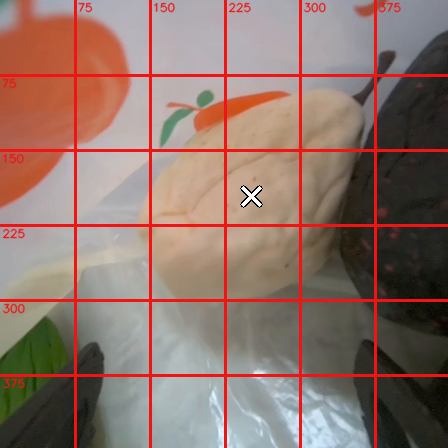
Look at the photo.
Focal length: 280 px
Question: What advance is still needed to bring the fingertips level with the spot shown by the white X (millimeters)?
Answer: 11 millimetres

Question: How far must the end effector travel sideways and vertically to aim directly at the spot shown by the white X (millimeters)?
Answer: Right: 7 millimetres; up: 51 millimetres

